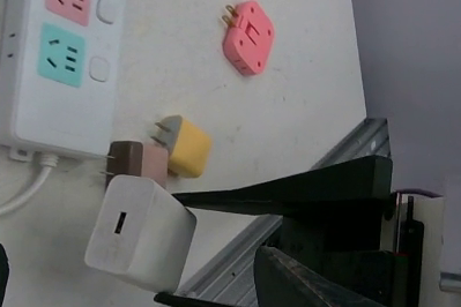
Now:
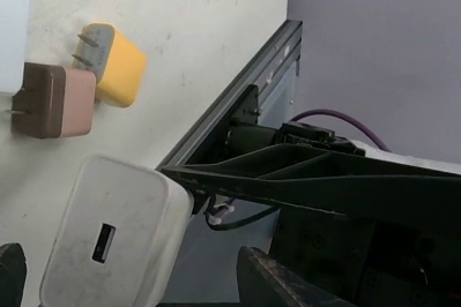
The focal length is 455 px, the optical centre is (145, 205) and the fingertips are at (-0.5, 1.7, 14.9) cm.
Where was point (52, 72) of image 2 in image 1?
[132, 145]
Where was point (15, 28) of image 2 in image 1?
[104, 113]
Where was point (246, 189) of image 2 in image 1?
[243, 196]
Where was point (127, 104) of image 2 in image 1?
[197, 175]
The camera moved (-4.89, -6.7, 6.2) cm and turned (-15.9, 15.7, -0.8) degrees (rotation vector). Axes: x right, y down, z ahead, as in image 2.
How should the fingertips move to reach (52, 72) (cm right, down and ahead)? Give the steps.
In image 1: (132, 145)
Lens distortion: small
Corrected for the turn = (132, 145) rotated by (15.9, -15.7, 0.8) degrees = (-3, -1)
Disparity in y = -1 - 72 = -73 px
Pixels from centre = -1 - 205 = -206 px
Depth = (focal length * move down - pixels from centre * move ahead) / disparity = (455 * (-6.7) - (-206) * 6.2) / (-73) = (-3048.5 - (-1277.2)) / (-73) = -1771.3 / (-73) = 24.3 cm
Right of the camera = (x - centre x) * depth / focal length = (52 - 145) * 24.3 / 455 = -5.0 cm
Down from the camera = (y - centre y) * depth / focal length = (72 - 205) * 24.3 / 455 = -7.1 cm
Offset = (right, down, depth) - fingertips = (-5.0, -7.1, 24.3) - (-0.5, 1.7, 14.9) = (-4.5, -8.8, 9.4) cm
Between the fingers? no
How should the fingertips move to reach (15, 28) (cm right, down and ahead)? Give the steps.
In image 1: (104, 113)
Lens distortion: small
Corrected for the turn = (104, 113) rotated by (15.9, -15.7, 0.8) degrees = (-39, -45)
Disparity in y = -45 - 28 = -73 px
Pixels from centre = -45 - 205 = -250 px
Depth = (focal length * move down - pixels from centre * move ahead) / disparity = (455 * (-6.7) - (-250) * 6.2) / (-73) = (-3048.5 - (-1550)) / (-73) = -1498.5 / (-73) = 20.5 cm
Right of the camera = (x - centre x) * depth / focal length = (15 - 145) * 20.5 / 455 = -5.9 cm
Down from the camera = (y - centre y) * depth / focal length = (28 - 205) * 20.5 / 455 = -8.0 cm
Offset = (right, down, depth) - fingertips = (-5.9, -8.0, 20.5) - (-0.5, 1.7, 14.9) = (-5.4, -9.7, 5.6) cm
Between the fingers? no
